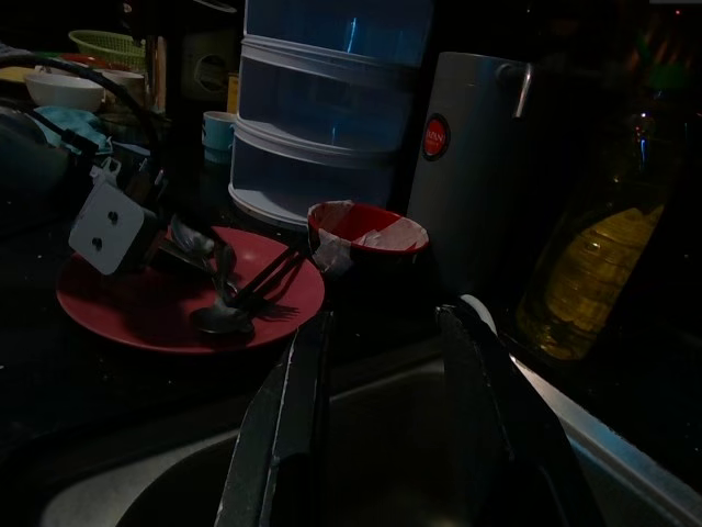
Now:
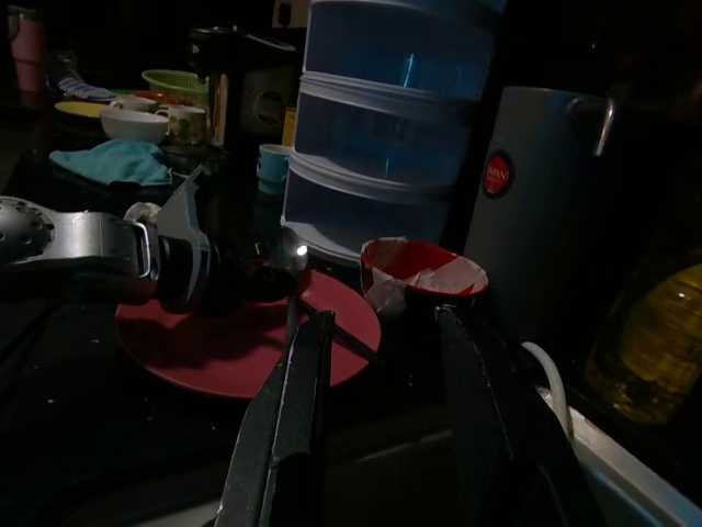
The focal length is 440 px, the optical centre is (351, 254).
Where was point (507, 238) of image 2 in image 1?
[445, 198]
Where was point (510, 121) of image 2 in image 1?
[446, 85]
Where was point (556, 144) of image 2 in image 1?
[487, 107]
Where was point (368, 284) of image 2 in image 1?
[315, 246]
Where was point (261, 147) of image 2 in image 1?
[205, 114]
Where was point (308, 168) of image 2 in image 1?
[254, 135]
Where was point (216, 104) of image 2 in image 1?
[155, 70]
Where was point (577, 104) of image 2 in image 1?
[504, 69]
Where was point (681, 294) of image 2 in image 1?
[595, 244]
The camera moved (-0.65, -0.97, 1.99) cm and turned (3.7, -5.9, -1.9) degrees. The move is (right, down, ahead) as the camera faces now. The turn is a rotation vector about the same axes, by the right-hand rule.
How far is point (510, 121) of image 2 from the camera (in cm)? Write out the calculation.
Same point in image 1: (446, 85)
Lens distortion: small
With the camera's turn undone = (446, 85) rotated by (-3.7, 5.9, 1.9) degrees = (497, 117)
Parallax in x = 497 - 510 = -13 px
Pixels from centre = 497 - 351 = 146 px
Depth = (focal length * move right - pixels from centre * move ahead) / parallax = (440 * (-0.65) - 146 * 1.99) / (-13) = (-286 - 290.54) / (-13) = -576.54 / (-13) = 44.3 cm
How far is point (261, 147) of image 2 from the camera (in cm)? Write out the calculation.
Same point in image 1: (205, 114)
Lens distortion: small
With the camera's turn undone = (205, 114) rotated by (-3.7, 5.9, 1.9) degrees = (260, 144)
Parallax in y = 144 - 147 = -3 px, too small to triangulate
Estimated depth: about 82.5 cm
